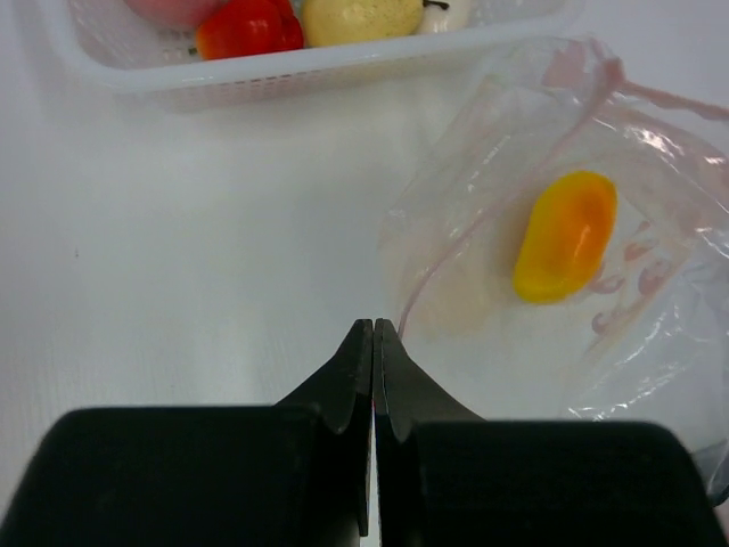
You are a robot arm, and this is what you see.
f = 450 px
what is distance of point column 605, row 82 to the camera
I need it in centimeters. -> Approximately 43 centimeters.
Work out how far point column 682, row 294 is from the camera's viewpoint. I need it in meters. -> Approximately 0.42 meters.
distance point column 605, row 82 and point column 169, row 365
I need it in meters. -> Approximately 0.46 meters.
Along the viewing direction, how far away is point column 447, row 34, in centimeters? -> Approximately 29 centimeters.
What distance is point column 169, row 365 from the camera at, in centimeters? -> Approximately 32 centimeters.
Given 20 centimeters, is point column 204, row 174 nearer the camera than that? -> No.
